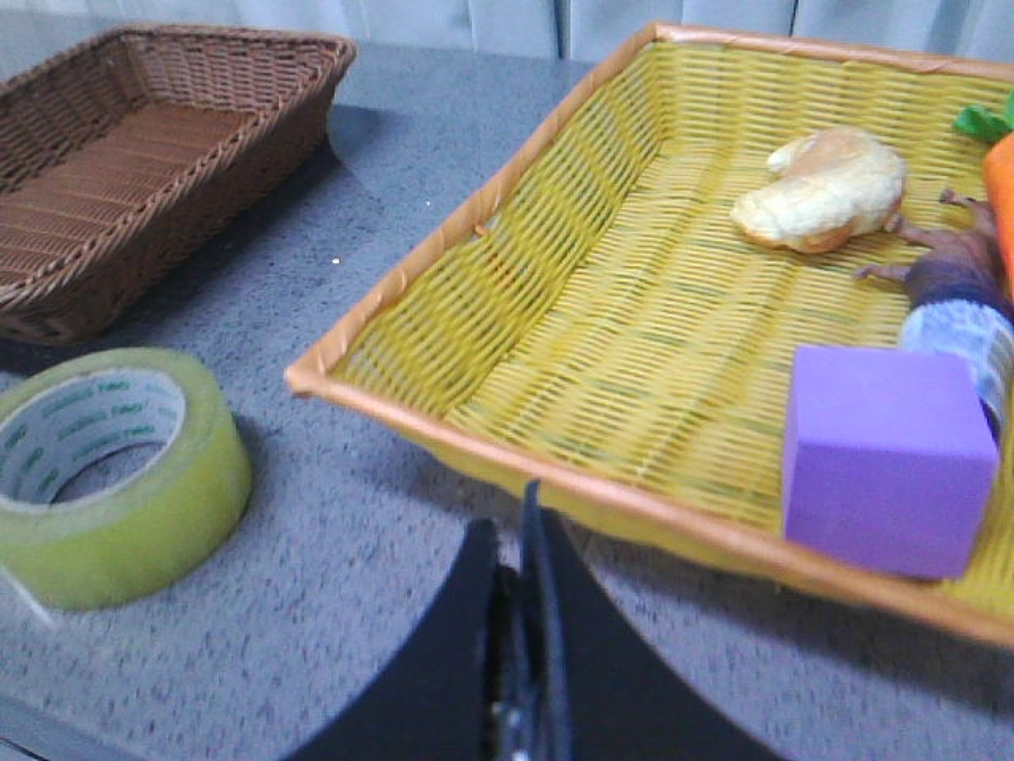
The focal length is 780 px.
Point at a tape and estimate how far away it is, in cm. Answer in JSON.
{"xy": [103, 547], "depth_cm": 29.7}
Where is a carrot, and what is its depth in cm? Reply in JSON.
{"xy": [994, 127], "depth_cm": 44.8}
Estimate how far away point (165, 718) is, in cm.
28.3
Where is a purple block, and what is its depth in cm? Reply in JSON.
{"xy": [889, 458], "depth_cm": 25.6}
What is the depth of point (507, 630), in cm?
9.2
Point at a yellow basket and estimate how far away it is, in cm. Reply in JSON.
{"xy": [587, 336], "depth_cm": 40.8}
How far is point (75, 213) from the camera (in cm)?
53.3
